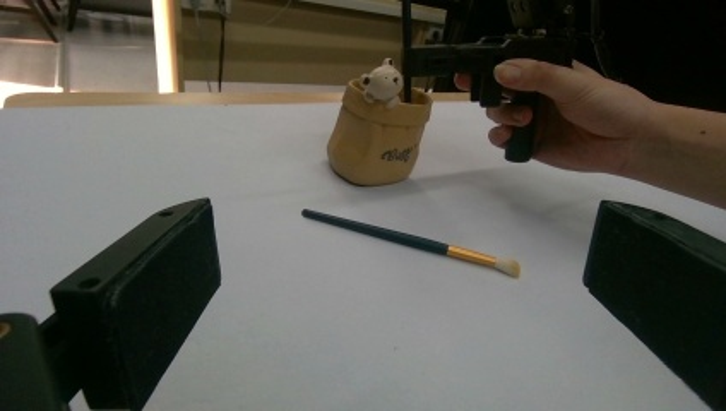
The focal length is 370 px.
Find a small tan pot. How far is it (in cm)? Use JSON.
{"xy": [374, 141], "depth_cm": 30.6}
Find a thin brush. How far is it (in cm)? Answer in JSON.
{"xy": [502, 264], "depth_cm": 26.6}
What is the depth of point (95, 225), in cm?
22.5
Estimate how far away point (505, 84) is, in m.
0.290
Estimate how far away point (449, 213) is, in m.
0.325
